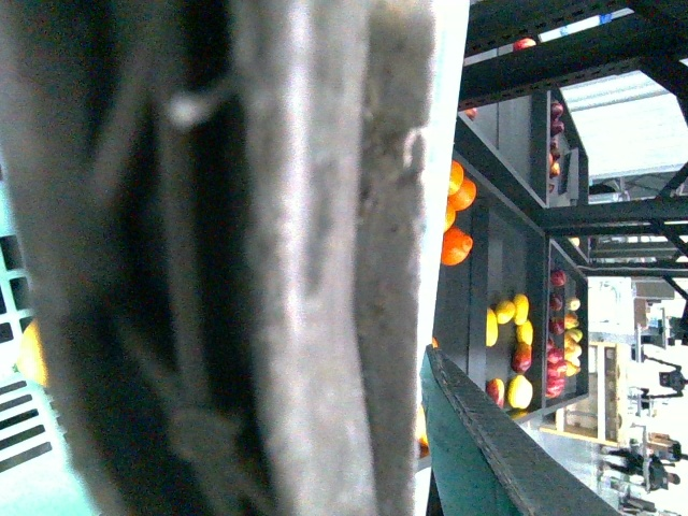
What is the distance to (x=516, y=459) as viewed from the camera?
67 mm

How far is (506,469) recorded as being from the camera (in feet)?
0.211

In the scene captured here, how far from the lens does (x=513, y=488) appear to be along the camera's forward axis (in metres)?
0.061

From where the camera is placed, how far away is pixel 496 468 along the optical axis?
2.56 inches

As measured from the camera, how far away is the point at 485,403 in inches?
3.16

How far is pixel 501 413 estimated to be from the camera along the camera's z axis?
78 mm
